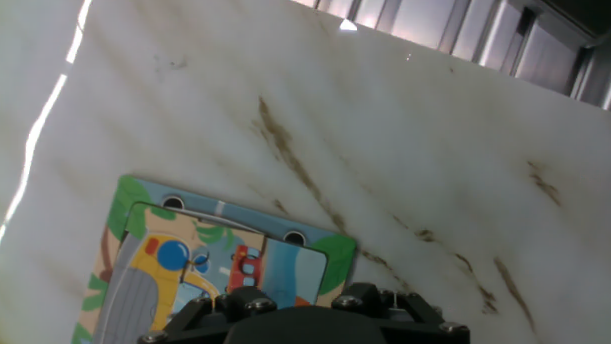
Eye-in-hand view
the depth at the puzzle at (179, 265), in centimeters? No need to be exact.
27 cm
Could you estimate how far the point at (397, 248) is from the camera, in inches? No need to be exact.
11 in
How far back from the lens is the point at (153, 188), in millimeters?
273 mm
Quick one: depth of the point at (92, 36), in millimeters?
276 mm
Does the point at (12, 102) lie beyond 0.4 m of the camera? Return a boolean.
false
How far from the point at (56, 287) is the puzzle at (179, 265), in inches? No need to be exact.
3 in
